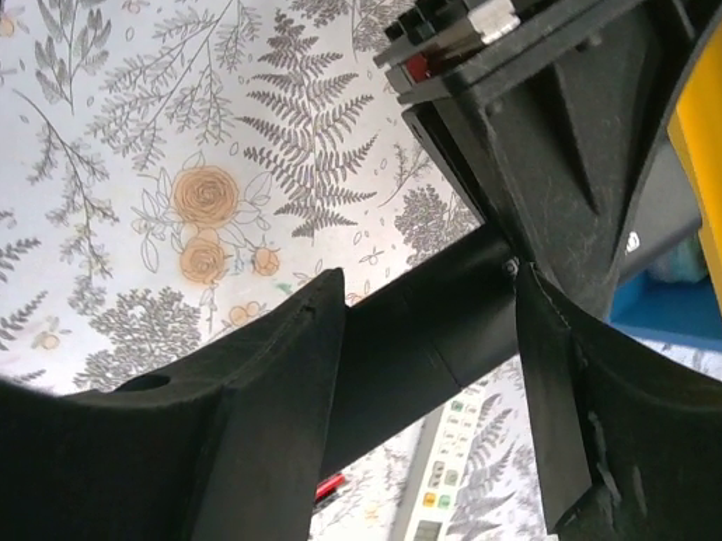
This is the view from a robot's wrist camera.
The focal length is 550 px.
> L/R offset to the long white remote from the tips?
Right by 0.012 metres
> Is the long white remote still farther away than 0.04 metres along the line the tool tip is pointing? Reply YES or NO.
YES
